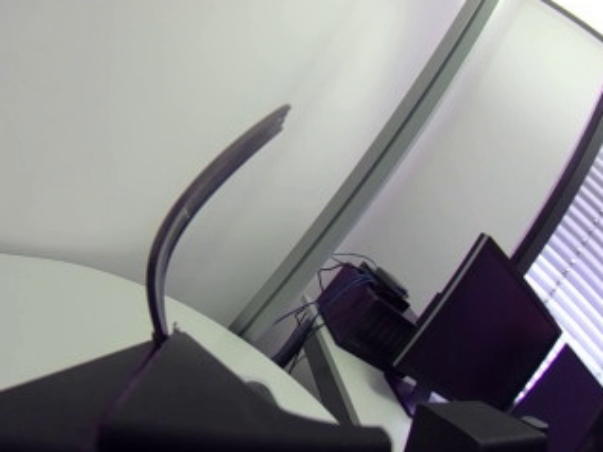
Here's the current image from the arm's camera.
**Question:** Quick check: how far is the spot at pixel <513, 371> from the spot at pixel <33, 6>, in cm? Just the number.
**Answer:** 165.3

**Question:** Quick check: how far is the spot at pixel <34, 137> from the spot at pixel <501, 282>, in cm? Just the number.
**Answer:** 123.4

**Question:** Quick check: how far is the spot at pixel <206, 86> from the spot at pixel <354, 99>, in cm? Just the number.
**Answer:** 52.9

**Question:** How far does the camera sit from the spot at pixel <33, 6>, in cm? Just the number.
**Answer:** 39.9

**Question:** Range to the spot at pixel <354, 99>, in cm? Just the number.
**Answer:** 113.4

